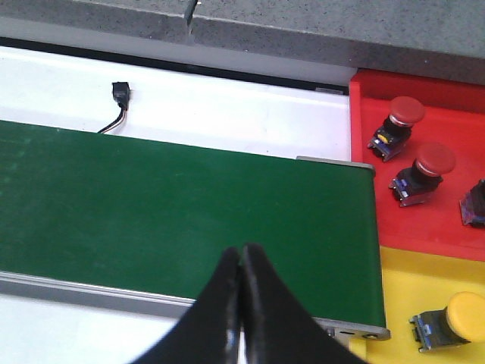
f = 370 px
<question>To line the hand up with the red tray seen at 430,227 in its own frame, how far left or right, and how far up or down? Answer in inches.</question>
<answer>7.9 inches right, 5.0 inches down</answer>
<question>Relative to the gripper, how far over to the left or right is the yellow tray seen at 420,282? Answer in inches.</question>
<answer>6.9 inches right</answer>
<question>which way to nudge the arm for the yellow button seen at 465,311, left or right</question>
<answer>right</answer>
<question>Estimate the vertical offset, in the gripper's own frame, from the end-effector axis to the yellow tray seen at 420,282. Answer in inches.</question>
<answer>6.4 inches down</answer>
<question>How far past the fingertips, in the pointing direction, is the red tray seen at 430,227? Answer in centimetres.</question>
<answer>26.7 centimetres</answer>
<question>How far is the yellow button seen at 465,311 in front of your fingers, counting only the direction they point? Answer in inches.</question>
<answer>5.3 inches</answer>
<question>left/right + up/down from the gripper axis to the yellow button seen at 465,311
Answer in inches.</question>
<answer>6.6 inches right, 5.1 inches down</answer>
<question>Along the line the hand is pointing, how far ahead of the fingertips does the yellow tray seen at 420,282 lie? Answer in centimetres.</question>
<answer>21.6 centimetres</answer>
